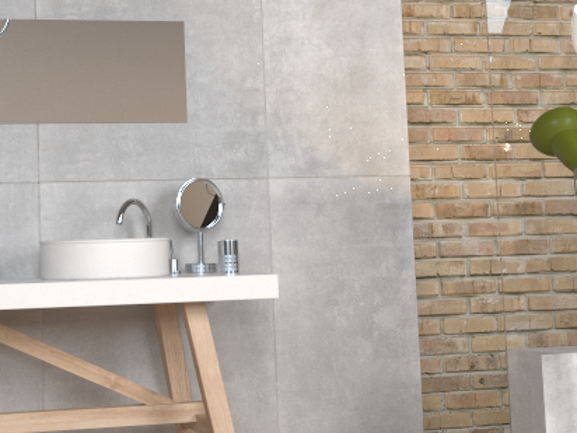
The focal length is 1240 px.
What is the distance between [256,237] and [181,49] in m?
0.75

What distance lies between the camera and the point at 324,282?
475 cm

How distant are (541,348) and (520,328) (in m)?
0.09

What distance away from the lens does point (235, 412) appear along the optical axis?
4610 mm

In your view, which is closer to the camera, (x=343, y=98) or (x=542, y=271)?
(x=542, y=271)

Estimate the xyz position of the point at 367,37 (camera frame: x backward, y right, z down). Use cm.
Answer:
(-484, 30, -69)

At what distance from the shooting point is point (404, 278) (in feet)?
15.9

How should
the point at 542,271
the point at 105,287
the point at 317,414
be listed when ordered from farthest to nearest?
the point at 317,414, the point at 542,271, the point at 105,287

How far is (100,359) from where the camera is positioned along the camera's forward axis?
444 cm

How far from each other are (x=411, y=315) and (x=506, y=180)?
0.80 meters

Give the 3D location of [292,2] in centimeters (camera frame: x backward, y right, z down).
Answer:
(-473, 2, -82)

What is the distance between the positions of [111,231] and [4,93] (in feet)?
2.07

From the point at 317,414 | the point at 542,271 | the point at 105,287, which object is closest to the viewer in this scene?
the point at 105,287

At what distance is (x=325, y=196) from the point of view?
15.6 feet

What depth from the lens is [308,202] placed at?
15.5ft

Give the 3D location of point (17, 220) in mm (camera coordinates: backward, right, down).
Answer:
(-4341, -956, 19)

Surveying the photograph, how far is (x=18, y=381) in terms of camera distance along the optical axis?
14.2 ft

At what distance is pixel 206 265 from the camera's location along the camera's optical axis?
14.5ft

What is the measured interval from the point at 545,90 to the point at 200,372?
4.97ft

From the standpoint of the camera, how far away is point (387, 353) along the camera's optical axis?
4.83 metres

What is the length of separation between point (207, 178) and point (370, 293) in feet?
2.51

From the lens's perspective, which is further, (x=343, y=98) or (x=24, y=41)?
(x=343, y=98)

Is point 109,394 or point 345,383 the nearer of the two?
point 109,394
